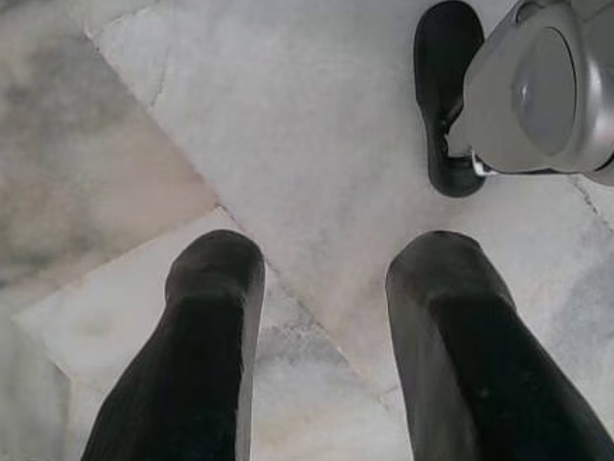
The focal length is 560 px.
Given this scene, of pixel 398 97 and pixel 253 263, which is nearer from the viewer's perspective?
pixel 253 263

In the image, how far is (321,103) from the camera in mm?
570

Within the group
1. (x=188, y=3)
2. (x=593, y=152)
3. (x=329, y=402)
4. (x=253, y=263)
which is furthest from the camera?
(x=329, y=402)

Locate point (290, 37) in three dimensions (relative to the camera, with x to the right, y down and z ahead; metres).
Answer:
(-0.017, -0.190, 0.556)

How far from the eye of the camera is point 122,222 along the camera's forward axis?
1.983 ft

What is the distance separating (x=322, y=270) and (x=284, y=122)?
162 mm

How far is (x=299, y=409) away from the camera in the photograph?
0.65 m

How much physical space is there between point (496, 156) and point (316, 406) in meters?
0.42

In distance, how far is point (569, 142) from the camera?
0.24 m

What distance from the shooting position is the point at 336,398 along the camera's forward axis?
2.109 ft

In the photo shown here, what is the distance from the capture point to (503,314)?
0.256ft

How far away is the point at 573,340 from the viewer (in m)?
0.64

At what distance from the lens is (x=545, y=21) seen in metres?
0.24

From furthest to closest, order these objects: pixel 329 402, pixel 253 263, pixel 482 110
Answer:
pixel 329 402
pixel 482 110
pixel 253 263

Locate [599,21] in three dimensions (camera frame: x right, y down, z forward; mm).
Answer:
(107, -77, 211)

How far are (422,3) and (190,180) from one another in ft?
0.95

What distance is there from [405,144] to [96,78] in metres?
0.32

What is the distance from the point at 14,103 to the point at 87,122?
0.08 m

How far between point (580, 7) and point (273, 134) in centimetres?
38.5

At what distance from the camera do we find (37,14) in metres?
0.55

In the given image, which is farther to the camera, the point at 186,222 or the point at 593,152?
the point at 186,222

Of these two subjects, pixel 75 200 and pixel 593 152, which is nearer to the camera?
pixel 593 152

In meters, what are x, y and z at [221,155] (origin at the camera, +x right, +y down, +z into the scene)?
(-0.090, -0.078, 0.586)
